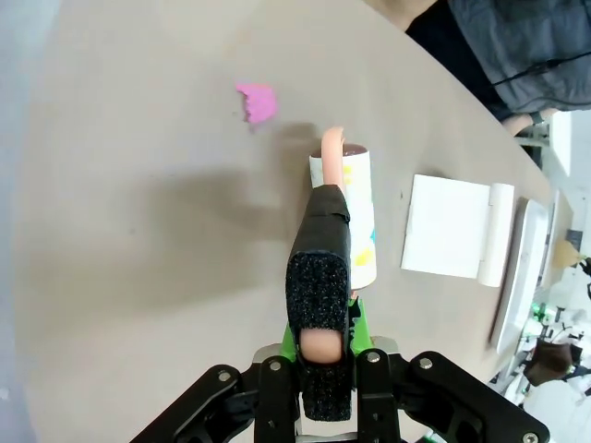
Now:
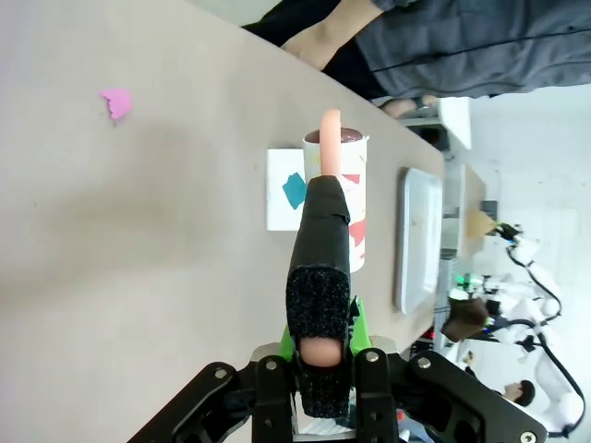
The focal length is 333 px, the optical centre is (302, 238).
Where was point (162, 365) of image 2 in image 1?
hidden
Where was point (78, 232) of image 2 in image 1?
[193, 266]
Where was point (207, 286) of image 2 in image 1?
hidden
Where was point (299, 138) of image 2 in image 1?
[446, 167]
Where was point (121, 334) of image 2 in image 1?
hidden
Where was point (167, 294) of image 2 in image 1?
hidden
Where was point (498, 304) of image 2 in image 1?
[580, 350]
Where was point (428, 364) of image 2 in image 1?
on the gripper
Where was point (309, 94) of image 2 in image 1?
[456, 113]
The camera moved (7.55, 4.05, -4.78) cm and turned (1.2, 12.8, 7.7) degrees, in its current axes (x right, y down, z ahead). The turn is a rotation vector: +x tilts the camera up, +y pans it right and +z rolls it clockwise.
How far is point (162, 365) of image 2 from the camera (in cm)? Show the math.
In image 1: hidden, so can't triangulate
Depth ≈ 30.7 cm
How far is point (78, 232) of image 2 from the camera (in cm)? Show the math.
In image 1: (193, 266)
Lens distortion: too large to triangulate
Depth ≈ 23.5 cm
